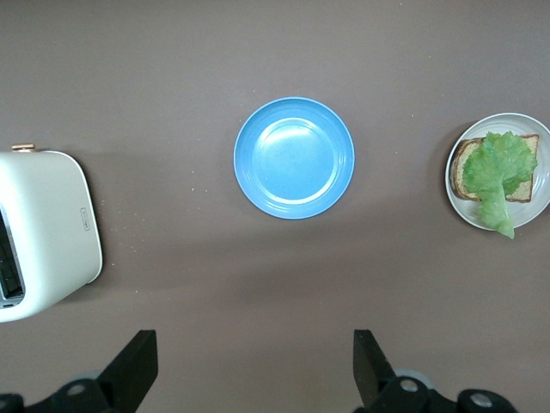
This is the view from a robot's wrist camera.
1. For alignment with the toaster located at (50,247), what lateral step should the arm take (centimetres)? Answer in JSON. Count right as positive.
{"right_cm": -30}
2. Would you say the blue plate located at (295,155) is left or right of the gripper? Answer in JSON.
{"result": "right"}
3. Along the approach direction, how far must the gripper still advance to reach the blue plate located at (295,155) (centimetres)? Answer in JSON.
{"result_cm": 41}
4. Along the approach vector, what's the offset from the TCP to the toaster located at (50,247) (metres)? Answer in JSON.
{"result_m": 0.28}
